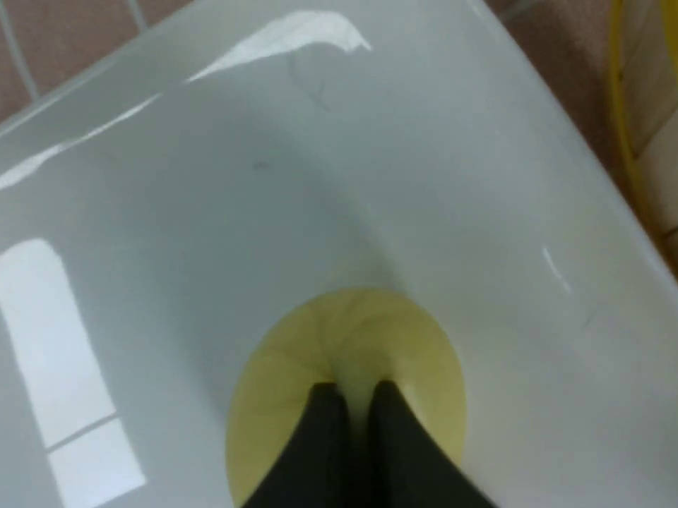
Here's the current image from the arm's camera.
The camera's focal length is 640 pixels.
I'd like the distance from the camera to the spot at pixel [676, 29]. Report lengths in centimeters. About 10.2 centimeters
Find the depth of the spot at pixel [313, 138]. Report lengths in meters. About 0.171 meters
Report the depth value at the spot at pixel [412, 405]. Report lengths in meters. About 0.122 meters
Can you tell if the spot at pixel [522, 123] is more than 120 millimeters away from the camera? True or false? True
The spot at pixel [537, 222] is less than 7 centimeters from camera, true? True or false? False
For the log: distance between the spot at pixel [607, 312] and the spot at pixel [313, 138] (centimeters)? About 8.4 centimeters
